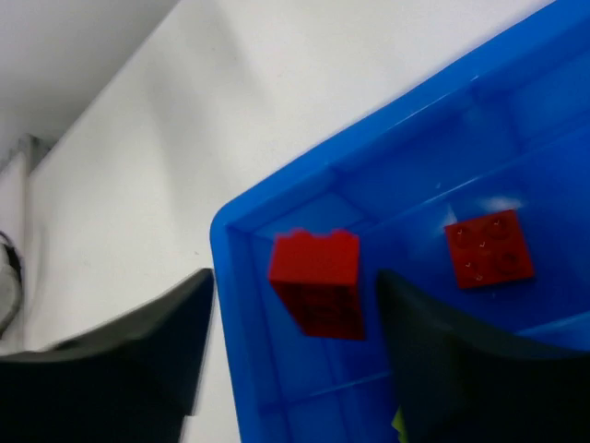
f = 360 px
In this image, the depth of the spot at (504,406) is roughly 0.06 metres.
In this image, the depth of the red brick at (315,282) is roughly 0.12 metres.
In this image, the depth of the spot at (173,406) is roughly 0.11 metres.
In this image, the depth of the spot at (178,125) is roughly 0.36 metres.
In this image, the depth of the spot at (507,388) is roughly 0.06 metres.
